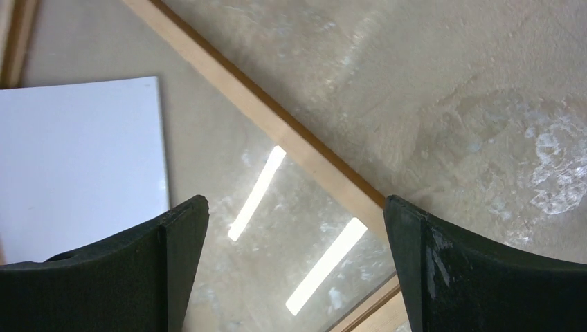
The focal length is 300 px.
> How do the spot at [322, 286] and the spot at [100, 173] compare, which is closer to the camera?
The spot at [322, 286] is closer to the camera.
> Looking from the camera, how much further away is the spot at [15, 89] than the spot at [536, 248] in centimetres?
The gap is 17.5 centimeters.
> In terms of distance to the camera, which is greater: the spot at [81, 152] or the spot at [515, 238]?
The spot at [81, 152] is further away.
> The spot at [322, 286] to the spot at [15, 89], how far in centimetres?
About 39.3 centimeters apart.
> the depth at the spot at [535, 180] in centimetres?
I'd estimate 15.2 centimeters.
